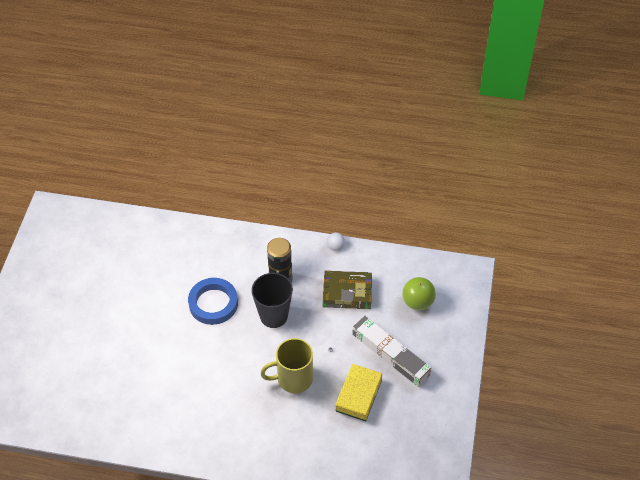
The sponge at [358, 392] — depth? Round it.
2.4 meters
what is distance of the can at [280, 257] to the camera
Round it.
2.4 meters
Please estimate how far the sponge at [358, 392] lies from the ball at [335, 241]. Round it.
0.4 meters
